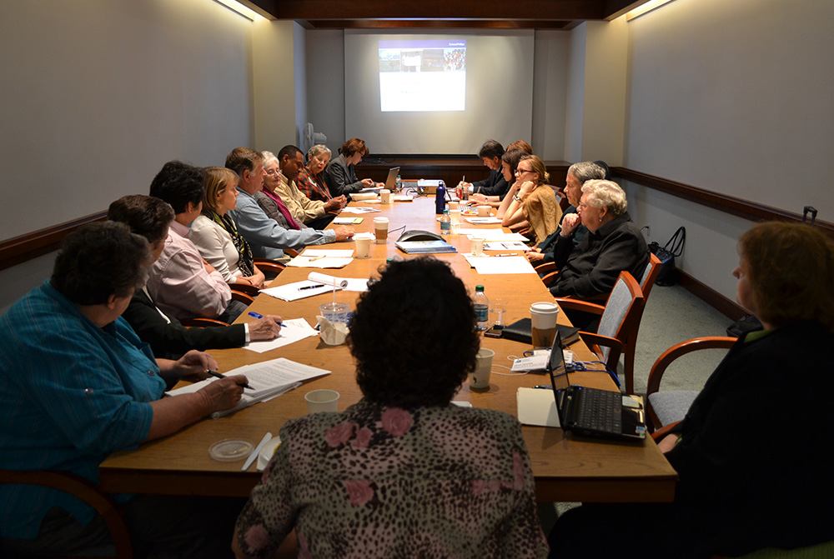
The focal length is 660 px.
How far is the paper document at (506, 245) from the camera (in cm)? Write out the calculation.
Endpoints: (483, 245), (528, 246)
Real size ≈ 27.9 cm
Size in the image = √((528 − 483)² + (246 − 245)²) = 45 px
Distance = focal length × real size / size in the image = 660 × 27.9 / 45 = 409.2 cm
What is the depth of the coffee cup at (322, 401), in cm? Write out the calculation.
Endpoints: (304, 398), (339, 398)
Real size ≈ 9.0 cm
Size in the image = 339 − 304 = 35 px
Distance = focal length × real size / size in the image = 660 × 9.0 / 35 = 169.7 cm
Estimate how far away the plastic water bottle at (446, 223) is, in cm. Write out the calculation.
Endpoints: (445, 209), (445, 235)
Real size ≈ 18.3 cm
Size in the image = 235 − 209 = 26 px
Distance = focal length × real size / size in the image = 660 × 18.3 / 26 = 464.5 cm
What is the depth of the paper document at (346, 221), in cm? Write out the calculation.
Endpoints: (332, 220), (362, 220)
Real size ≈ 23.8 cm
Size in the image = 362 − 332 = 30 px
Distance = focal length × real size / size in the image = 660 × 23.8 / 30 = 523.6 cm
